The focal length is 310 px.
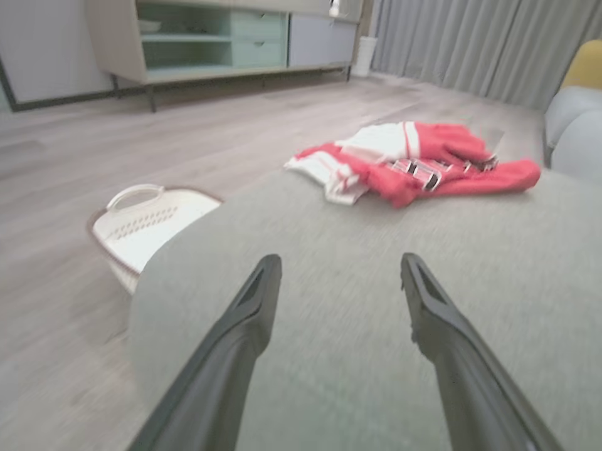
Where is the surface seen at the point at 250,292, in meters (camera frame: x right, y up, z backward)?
(-0.014, -0.019, -0.087)

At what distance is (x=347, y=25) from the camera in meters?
2.54

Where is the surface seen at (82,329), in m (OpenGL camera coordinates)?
(-0.399, -0.192, -0.594)

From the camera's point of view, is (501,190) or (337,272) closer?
(337,272)

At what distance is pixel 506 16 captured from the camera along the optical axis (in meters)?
2.77

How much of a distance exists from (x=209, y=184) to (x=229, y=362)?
1.07 meters

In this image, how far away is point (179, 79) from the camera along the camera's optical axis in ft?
5.41

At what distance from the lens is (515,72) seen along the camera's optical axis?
9.473 feet

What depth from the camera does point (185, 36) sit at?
1.63 metres

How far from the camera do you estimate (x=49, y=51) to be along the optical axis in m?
1.51

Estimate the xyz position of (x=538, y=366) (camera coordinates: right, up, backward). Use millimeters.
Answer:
(139, -83, -158)

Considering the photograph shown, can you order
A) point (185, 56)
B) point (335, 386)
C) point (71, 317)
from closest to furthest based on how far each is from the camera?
1. point (335, 386)
2. point (71, 317)
3. point (185, 56)

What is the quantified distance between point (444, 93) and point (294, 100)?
1.75 metres

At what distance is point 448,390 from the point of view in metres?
0.07

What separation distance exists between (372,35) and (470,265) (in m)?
3.96

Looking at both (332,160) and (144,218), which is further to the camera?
(144,218)

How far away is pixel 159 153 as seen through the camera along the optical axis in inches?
49.73

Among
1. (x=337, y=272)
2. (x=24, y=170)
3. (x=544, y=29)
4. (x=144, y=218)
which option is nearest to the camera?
(x=337, y=272)

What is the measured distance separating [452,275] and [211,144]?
4.304 ft

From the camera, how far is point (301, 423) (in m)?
0.17

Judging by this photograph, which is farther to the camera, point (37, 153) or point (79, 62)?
point (79, 62)

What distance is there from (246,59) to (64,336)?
5.916 feet

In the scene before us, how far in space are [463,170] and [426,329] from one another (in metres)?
0.29
